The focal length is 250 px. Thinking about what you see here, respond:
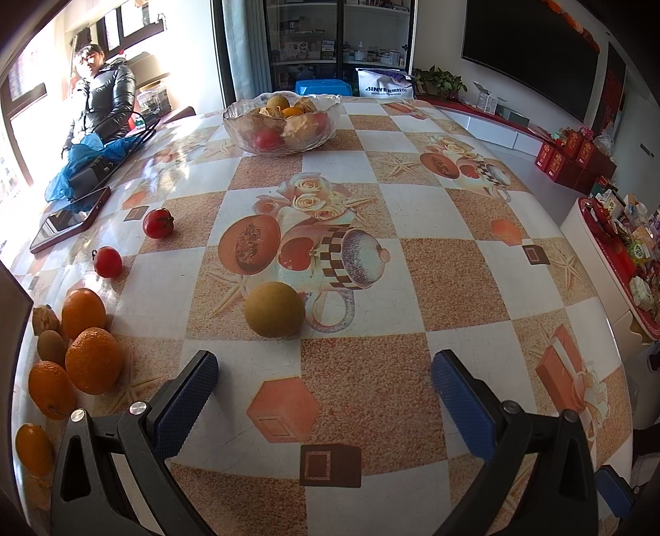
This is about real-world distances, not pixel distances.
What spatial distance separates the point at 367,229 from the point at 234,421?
0.136 meters

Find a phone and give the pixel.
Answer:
(67, 224)

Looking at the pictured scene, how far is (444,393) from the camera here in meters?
0.091

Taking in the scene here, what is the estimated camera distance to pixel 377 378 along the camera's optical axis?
0.108 metres

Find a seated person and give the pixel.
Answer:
(103, 99)

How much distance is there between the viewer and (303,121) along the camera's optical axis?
18.8 cm

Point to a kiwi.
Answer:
[50, 348]

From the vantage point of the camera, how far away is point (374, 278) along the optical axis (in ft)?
0.459

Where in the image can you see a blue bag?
(89,159)

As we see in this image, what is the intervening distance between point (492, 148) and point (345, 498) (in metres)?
2.284

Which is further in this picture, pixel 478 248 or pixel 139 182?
pixel 139 182

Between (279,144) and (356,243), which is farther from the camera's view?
(279,144)

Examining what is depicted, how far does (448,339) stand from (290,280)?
90 millimetres

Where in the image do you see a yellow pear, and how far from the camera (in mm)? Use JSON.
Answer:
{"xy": [274, 310], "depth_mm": 103}

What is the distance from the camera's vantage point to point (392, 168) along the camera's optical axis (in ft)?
0.693

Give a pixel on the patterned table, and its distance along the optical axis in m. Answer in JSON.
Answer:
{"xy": [433, 268], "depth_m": 0.144}

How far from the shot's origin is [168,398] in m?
0.068

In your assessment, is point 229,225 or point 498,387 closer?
point 498,387

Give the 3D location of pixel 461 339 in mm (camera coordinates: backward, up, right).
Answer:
(-116, -31, 72)

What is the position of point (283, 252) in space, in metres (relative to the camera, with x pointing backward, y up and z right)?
(-0.151, 0.017, -0.025)

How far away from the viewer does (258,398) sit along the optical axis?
102 millimetres

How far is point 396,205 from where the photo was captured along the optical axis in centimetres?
17.9

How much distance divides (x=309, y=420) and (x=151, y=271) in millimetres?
138
